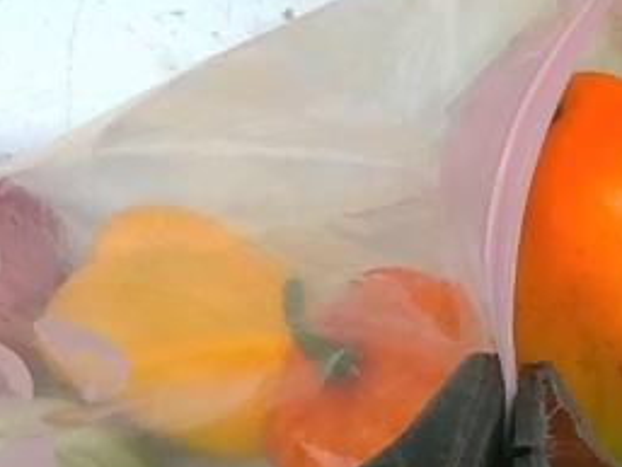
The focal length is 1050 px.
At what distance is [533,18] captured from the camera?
17.0 cm

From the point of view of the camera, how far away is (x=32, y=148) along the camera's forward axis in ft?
1.391

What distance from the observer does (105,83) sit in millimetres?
432

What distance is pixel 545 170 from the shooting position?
0.513ft

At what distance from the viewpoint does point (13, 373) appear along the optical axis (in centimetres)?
31.1

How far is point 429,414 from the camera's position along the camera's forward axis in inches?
4.58

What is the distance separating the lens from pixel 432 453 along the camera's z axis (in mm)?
103

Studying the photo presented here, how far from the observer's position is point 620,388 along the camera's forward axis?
0.154m
